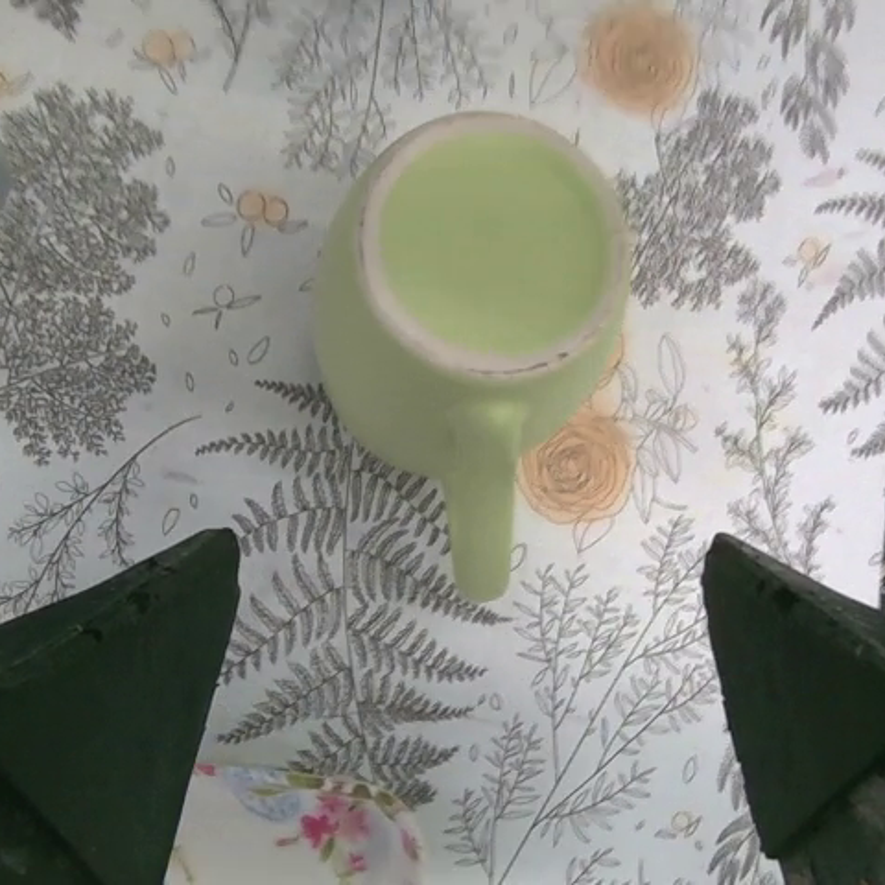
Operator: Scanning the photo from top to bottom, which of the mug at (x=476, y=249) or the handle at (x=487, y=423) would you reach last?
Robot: the handle
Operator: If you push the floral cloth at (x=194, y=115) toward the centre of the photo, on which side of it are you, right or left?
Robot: left
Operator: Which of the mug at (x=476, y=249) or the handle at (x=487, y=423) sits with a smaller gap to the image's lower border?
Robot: the handle
